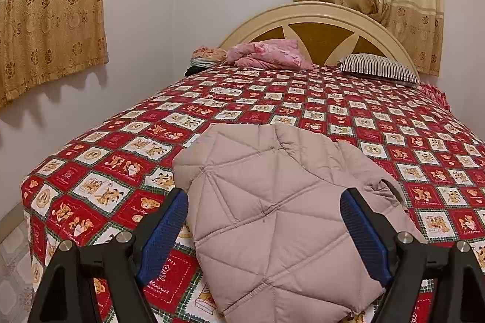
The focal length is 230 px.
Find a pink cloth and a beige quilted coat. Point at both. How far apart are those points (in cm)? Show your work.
Pink cloth: pixel (271, 53), depth: about 150.3 cm
Beige quilted coat: pixel (283, 269), depth: about 17.8 cm
Offset in the image plane: about 64.7 cm
Depth offset = 150.3 - 17.8 = 132.5 cm
Straight-line distance = sqrt(offset in the image plane^2 + depth offset^2) = sqrt(64.7^2 + 132.5^2) = 147.5 cm
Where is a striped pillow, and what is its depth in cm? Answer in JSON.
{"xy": [370, 65], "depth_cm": 144.9}
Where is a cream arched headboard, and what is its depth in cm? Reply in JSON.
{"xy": [329, 31], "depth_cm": 173.8}
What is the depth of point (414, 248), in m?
0.062
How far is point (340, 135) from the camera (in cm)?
65.5
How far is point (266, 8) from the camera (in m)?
1.847
